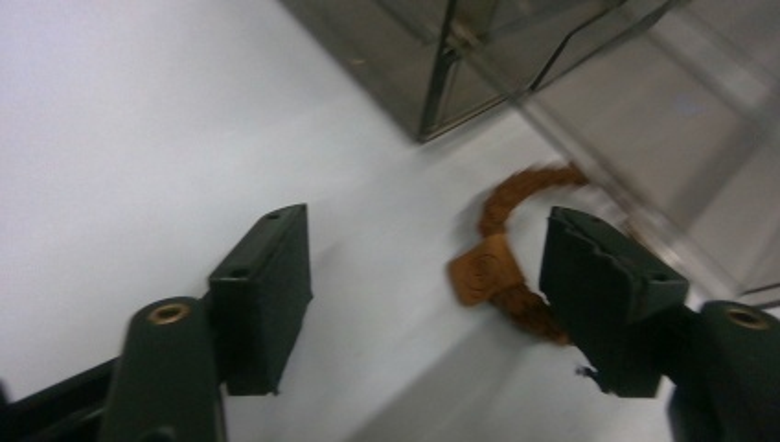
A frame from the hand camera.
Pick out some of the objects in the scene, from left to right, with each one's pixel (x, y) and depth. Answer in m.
brown braided bracelet: [488, 271], 0.106 m
clear glass box: [672, 107], 0.154 m

